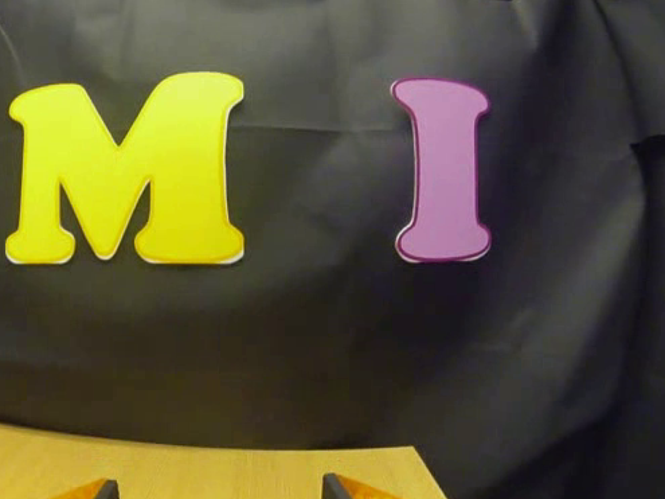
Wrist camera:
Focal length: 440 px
Tell me the distance from the viewpoint to the wooden table at 220,498.
47.8 cm

What's the depth of the point at 59,116 in this frame?
49.3 cm

How far into the scene is the point at 268,140, counting from the camera?
54.5 cm

What is the true 3D distance from the wooden table at 220,498 to the point at 128,466?
16.1 cm

What's the camera's distance to the point at 388,197?
57.1 cm

What's the distance between the point at 362,280 and the point at 238,34?
43.8 cm

